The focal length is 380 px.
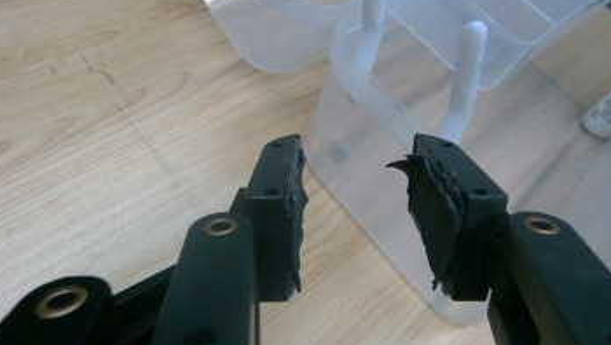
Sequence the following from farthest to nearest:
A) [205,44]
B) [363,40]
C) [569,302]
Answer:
[205,44]
[363,40]
[569,302]

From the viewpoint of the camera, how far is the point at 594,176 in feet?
1.098

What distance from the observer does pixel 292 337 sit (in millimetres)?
212

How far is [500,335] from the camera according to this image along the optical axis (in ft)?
0.236

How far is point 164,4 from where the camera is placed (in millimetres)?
318

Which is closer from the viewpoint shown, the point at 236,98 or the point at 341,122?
the point at 341,122

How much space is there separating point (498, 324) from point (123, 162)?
0.230 meters

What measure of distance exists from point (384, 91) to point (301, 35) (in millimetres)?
182

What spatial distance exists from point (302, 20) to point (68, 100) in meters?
0.200

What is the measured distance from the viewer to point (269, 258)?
0.082 m

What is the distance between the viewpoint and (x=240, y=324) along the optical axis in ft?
0.173

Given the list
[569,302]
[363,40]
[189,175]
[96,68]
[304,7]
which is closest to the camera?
[569,302]

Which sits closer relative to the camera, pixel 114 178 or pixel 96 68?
pixel 114 178

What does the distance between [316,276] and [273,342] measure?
45 mm

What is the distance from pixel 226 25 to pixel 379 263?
9.00 inches

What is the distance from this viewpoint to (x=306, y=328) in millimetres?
216

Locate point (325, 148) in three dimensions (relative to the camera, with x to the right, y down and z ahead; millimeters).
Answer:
(13, -15, 249)

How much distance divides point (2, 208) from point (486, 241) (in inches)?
9.59

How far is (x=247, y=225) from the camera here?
7.5 cm

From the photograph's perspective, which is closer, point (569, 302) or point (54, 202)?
point (569, 302)

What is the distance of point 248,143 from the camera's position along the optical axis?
0.882 ft

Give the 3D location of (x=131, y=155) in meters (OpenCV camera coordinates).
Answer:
(-0.109, -0.010, 0.246)

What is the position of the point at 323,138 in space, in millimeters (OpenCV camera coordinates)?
(12, -22, 244)
